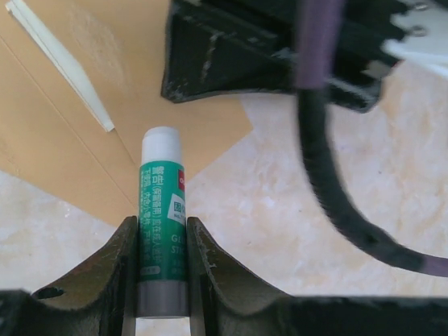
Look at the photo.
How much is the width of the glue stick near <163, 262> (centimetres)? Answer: 1.7 cm
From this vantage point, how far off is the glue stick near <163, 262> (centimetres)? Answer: 12.0 cm
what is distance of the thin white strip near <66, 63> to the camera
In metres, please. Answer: 0.218 m
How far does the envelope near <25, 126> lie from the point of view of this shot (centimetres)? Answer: 22.1 cm
